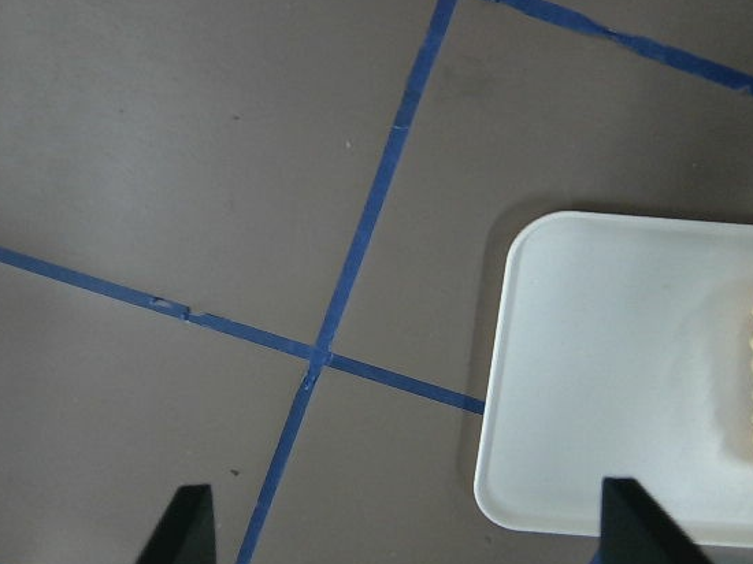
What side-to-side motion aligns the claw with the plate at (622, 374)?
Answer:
158 millimeters right
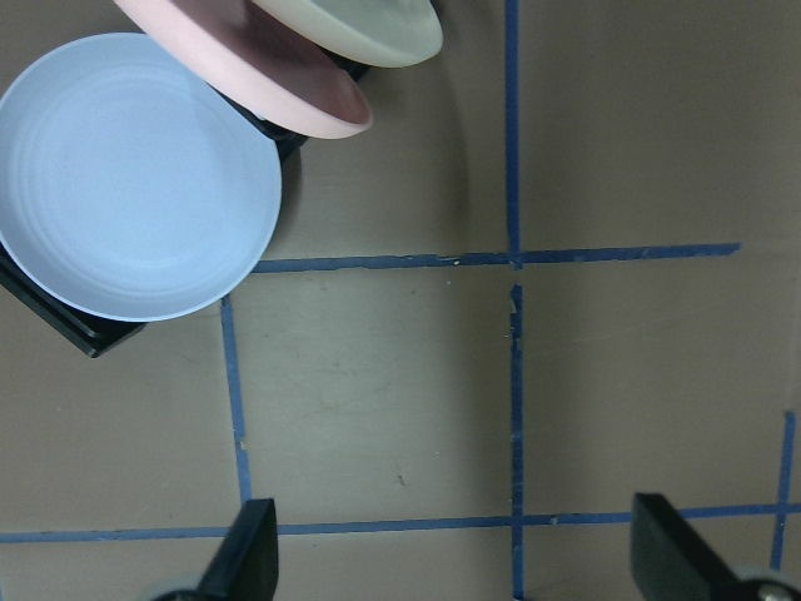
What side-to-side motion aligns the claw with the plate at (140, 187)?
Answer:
214 millimeters left
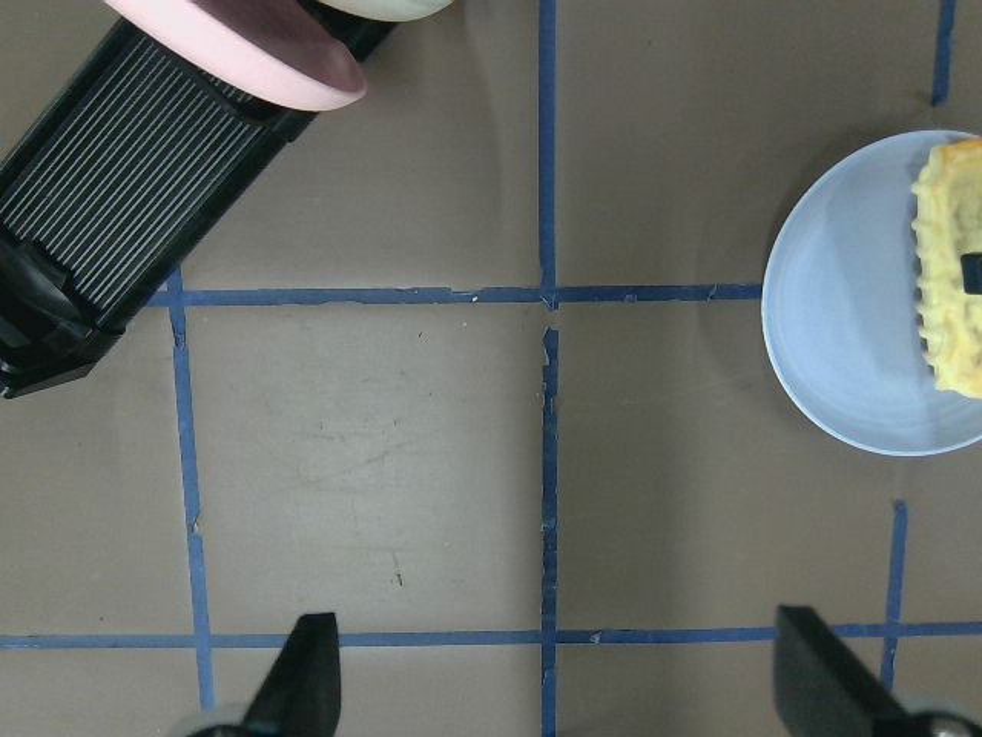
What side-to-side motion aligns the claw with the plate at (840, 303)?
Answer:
209 millimeters right
